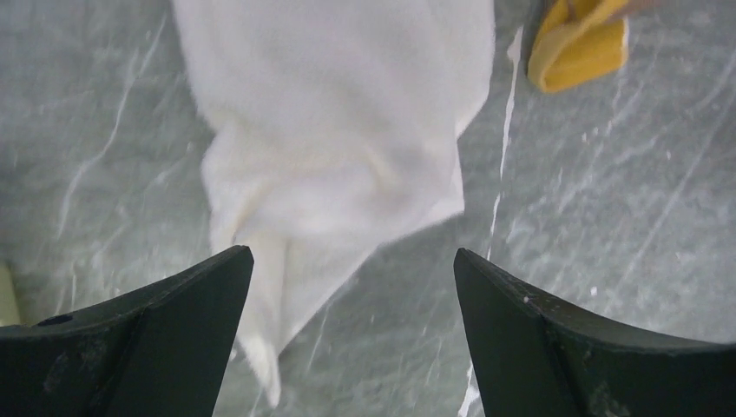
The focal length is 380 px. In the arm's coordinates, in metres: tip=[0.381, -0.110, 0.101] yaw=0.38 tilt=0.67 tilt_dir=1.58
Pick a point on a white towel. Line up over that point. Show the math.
White towel: pixel (338, 84)
Where the gripper would land: (317, 198)
Offset right in the image ≈ 0.015 m
Offset up in the image ≈ 0.069 m
Image right, in the arm's axes = (cos(yaw), sin(yaw)) = (cos(0.38), sin(0.38)) = (0.929, 0.371)
Image up, in the arm's axes = (-sin(yaw), cos(yaw)) = (-0.371, 0.929)
Move = offset right × image right + offset up × image up = 0.015 × (0.929, 0.371) + 0.069 × (-0.371, 0.929) = (-0.012, 0.070) m
New position = tip + move = (0.381, -0.110) + (-0.012, 0.070) = (0.369, -0.040) m
Length of the move = √((-0.012)² + 0.070²) = 0.071 m
Lined up before moving (within 0.02 m)? 0.071 ≥ 0.02, so no
